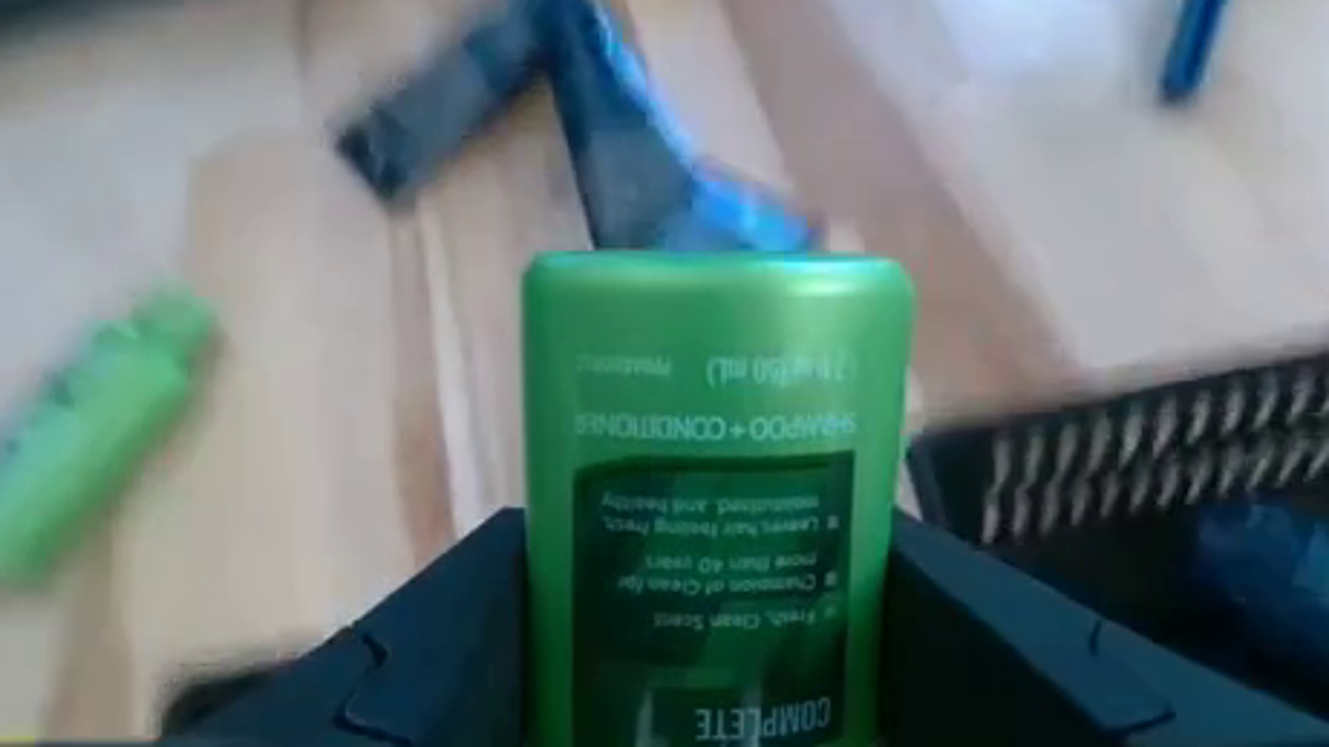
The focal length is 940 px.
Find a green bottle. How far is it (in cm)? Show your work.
Position in the image: (707, 537)
Edges: (529, 573), (883, 573)
Span in pixels = 883 - 529 = 354 px
Real span ≈ 3.3 cm
Depth = focal length * real span / span in pixels = 940 * 3.3 / 354 = 8.8 cm
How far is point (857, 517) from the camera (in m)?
0.085
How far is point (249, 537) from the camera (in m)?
0.266
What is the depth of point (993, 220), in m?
0.275
